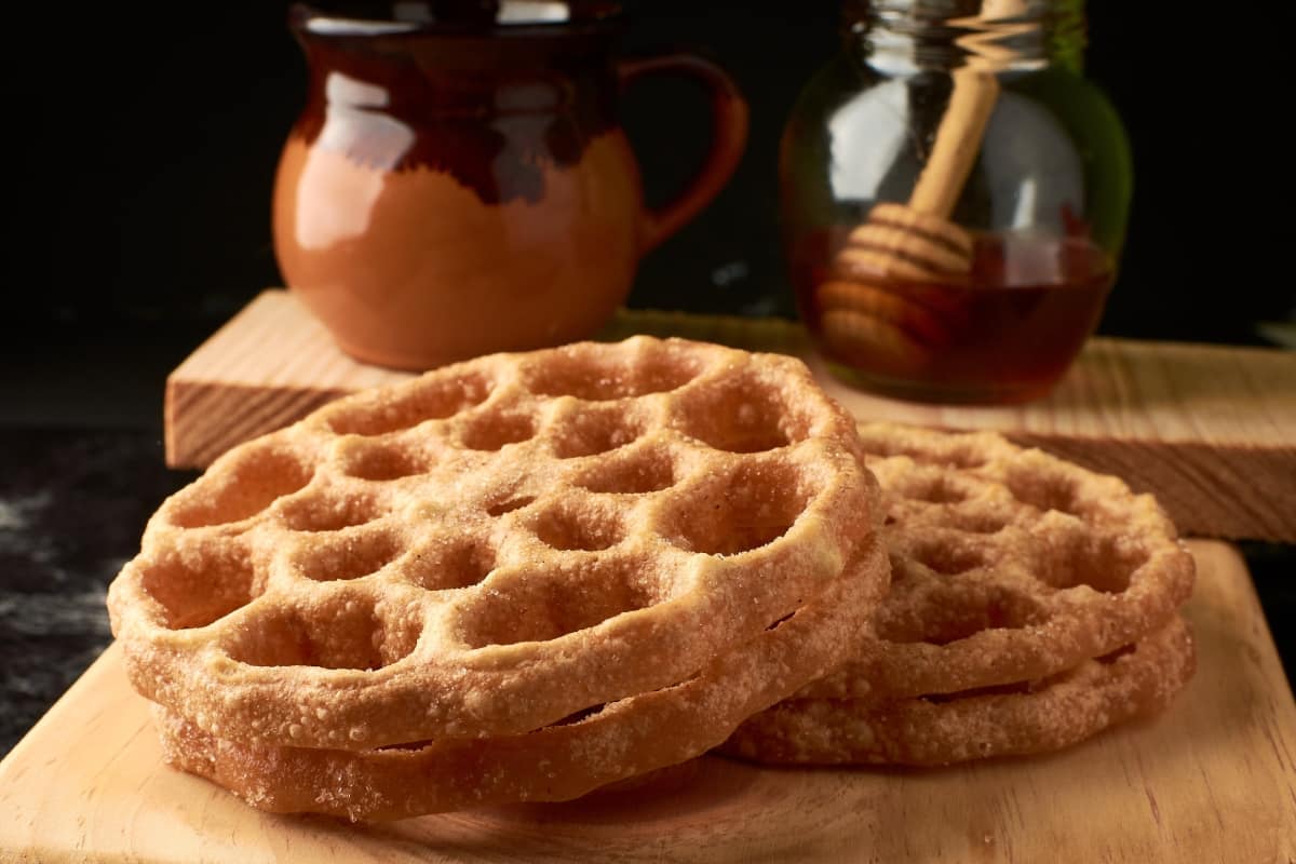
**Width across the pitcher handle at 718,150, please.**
The pitcher handle at 718,150: about 1.1 inches.

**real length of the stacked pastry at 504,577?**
Approximately 4.5 inches.

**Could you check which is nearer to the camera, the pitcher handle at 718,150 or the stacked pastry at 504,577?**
Closer: the stacked pastry

